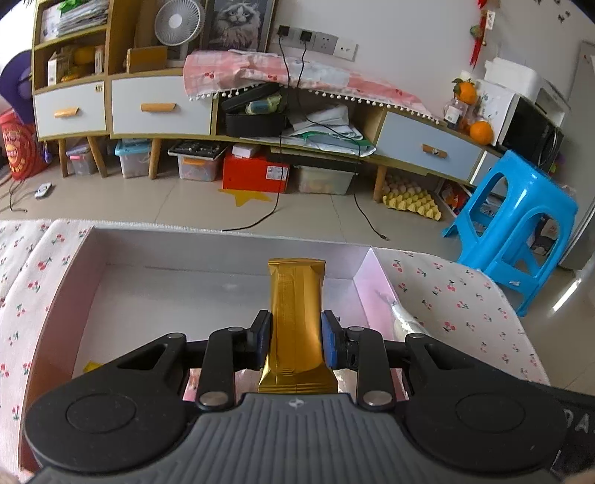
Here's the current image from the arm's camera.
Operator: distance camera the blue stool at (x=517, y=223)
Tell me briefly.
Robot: Around 61.9 centimetres.
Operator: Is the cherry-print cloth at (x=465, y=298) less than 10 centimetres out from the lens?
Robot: Nope.
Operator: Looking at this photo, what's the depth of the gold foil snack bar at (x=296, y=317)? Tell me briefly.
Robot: 14.7 centimetres.
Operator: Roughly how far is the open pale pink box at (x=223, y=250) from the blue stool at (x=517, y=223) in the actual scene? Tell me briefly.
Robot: Somewhere around 81.8 centimetres.
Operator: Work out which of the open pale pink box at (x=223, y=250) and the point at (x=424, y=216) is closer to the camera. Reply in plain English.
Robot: The open pale pink box at (x=223, y=250), by the look of it.
